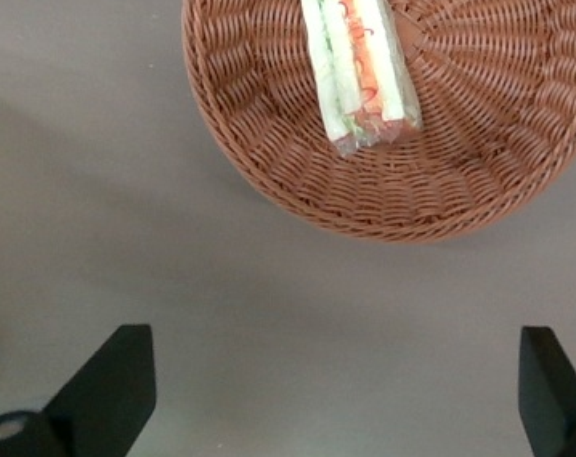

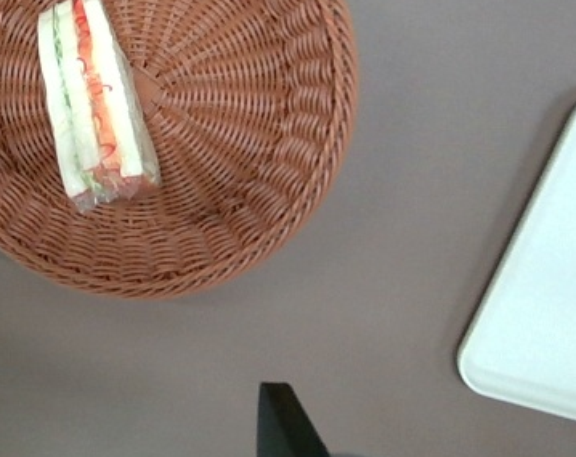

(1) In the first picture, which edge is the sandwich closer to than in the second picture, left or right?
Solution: right
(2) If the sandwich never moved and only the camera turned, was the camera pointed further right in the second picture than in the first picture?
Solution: yes
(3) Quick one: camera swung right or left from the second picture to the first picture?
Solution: left
